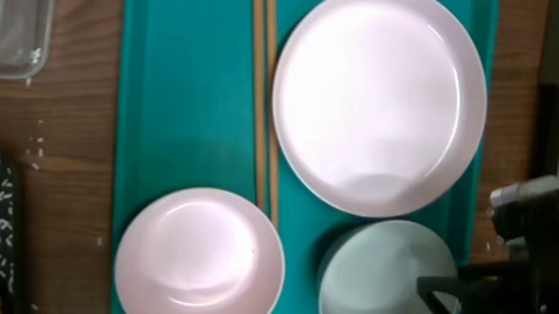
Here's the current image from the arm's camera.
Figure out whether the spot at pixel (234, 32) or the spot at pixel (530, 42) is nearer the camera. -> spot at pixel (234, 32)
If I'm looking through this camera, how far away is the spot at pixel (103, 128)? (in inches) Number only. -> 13.5
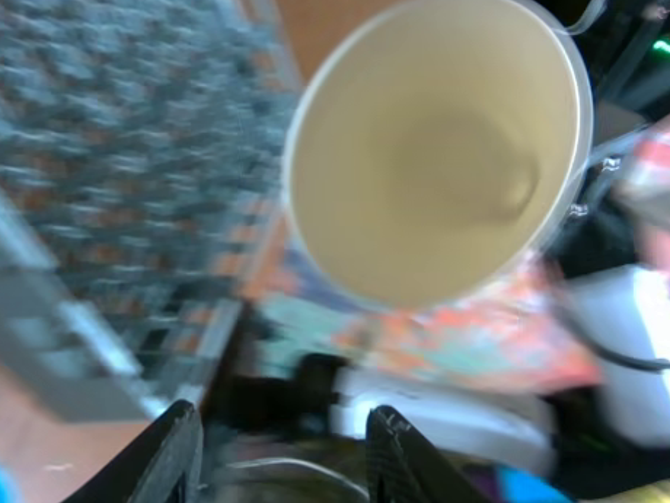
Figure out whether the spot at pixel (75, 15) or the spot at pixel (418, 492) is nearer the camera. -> spot at pixel (418, 492)
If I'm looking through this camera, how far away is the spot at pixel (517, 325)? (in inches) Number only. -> 39.9
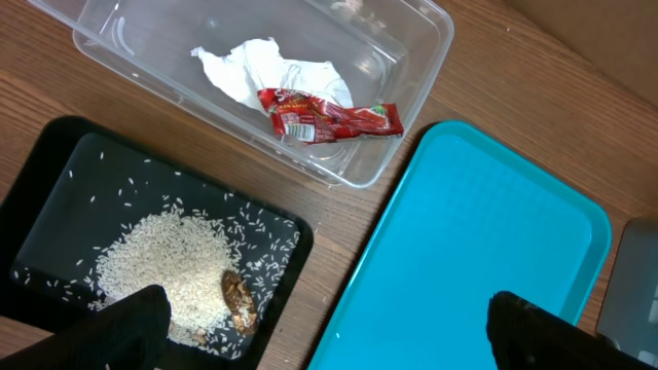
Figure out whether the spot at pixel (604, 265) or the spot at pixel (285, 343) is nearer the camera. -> spot at pixel (285, 343)
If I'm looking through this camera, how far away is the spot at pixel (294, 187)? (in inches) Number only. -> 14.9
